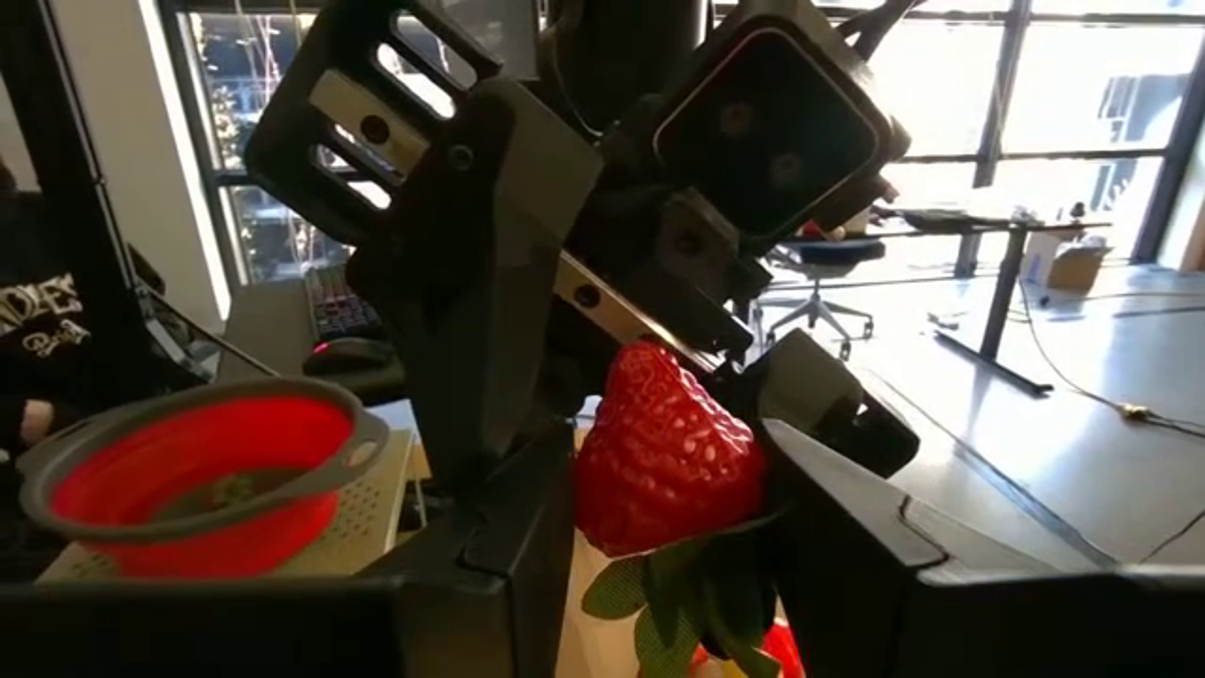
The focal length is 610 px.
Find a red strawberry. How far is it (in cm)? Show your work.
Pixel: (671, 462)
Edges: (588, 536), (715, 403)
Size in pixels = √((715 - 588)² + (536 - 403)²) = 184 px
Physical size ≈ 2.8 cm
Distance from the camera = focal length · physical size / size in pixels = 610 · 2.8 / 184 = 9.3 cm
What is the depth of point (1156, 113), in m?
4.170
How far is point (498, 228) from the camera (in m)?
0.101
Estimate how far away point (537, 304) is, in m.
0.095
